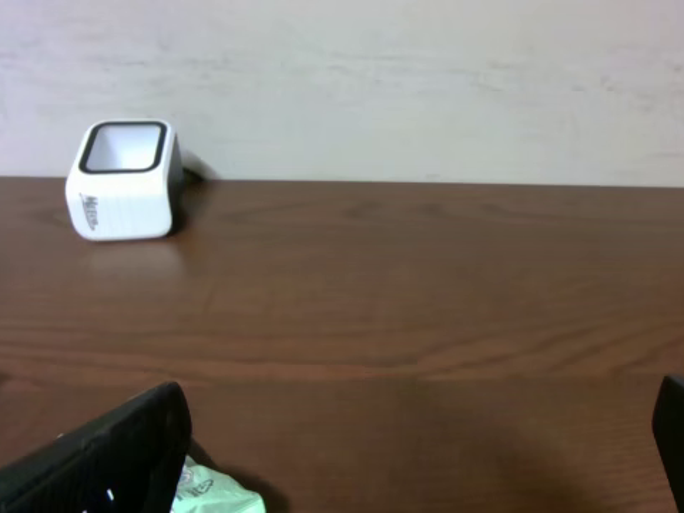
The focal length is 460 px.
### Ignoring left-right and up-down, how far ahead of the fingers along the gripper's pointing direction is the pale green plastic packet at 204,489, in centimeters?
~7.0 centimeters

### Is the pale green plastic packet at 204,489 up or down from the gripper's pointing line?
down

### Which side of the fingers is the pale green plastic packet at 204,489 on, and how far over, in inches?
left: 3.7 inches

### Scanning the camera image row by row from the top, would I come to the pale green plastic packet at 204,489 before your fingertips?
no

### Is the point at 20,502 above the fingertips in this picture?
no

